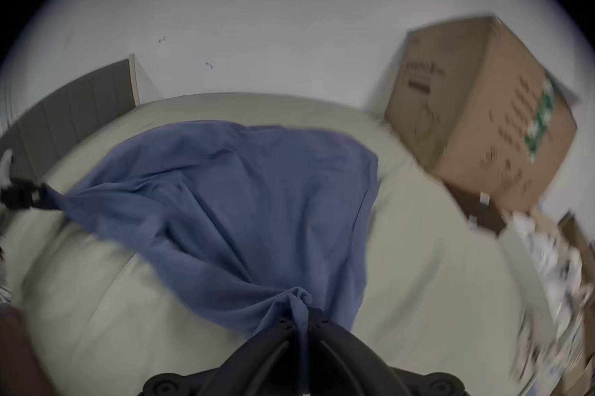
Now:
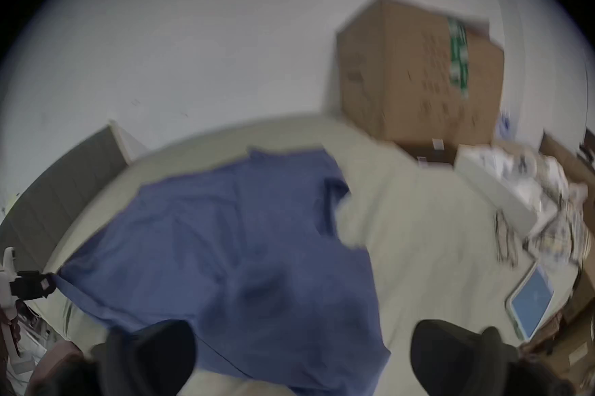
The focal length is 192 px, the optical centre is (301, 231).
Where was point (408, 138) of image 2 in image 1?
[460, 181]
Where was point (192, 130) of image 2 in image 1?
[214, 85]
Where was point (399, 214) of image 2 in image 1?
[446, 303]
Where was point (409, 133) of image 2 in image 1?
[463, 176]
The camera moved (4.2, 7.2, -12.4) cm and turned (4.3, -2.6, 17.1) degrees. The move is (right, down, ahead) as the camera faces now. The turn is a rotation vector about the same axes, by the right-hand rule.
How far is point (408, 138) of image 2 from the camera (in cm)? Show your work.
Match in image 1: (460, 181)
Lens distortion: too large to triangulate
Depth ~ 51.0 cm
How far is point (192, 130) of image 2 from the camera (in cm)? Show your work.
Match in image 1: (214, 85)
Lens distortion: too large to triangulate
Depth ~ 96.6 cm
